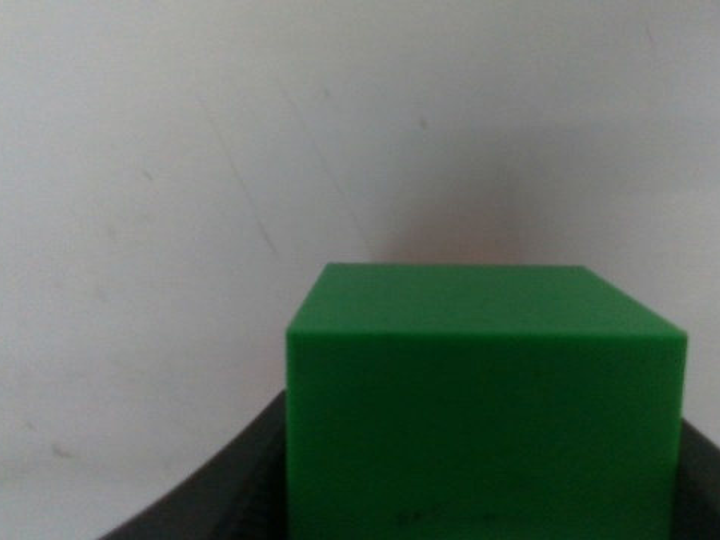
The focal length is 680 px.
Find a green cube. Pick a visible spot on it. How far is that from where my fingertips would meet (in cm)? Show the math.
Where the fingertips would meet: at (461, 449), depth ≈ 11.9 cm
Green cube: at (485, 398), depth ≈ 9.4 cm
Forward = object depth - fingertip depth = 9.4 - 11.9 = -2.5 cm
Right of the fingertips ≈ 0.2 cm
Down from the fingertips ≈ -1.4 cm
Straight-line distance = sqrt(forward^2 + right^2 + down^2) = sqrt((-2.5)^2 + 0.2^2 + (-1.4)^2) = 2.9 cm
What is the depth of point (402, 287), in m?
0.139
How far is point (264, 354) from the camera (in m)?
0.203
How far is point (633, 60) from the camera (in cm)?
20.3
